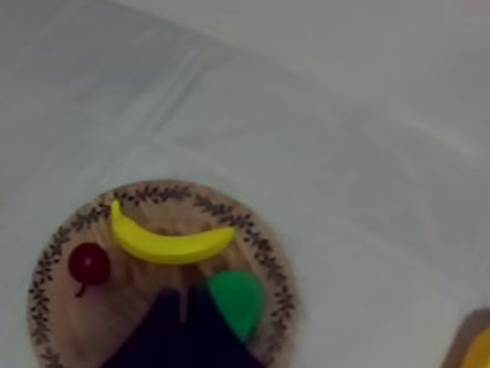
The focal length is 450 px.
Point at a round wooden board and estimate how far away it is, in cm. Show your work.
Pixel: (79, 327)
Edges: (29, 290), (292, 271)
Apparent span = sqrt((292 - 29)^2 + (290 - 271)^2) = 264 px
Actual span ≈ 30.1 cm
Depth = focal length * actual span / apparent span = 450 * 30.1 / 264 = 51.3 cm
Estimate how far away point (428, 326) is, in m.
0.47
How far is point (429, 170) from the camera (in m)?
0.55
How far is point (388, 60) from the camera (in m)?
0.53
